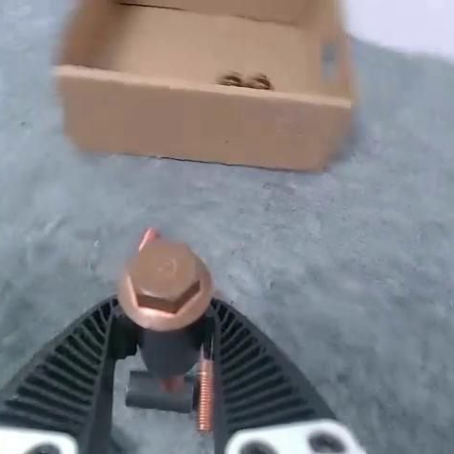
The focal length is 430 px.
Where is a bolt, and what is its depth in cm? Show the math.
Position in the image: (164, 270)
Edge pixels: (129, 268), (200, 283)
Size in pixels = √((200 - 129)² + (283 - 268)²) = 73 px
Physical size ≈ 1.8 cm
Depth = focal length × physical size / size in pixels = 430 × 1.8 / 73 = 10.6 cm
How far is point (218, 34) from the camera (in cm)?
39.1
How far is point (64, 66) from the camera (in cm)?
25.9
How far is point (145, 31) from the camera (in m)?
0.383
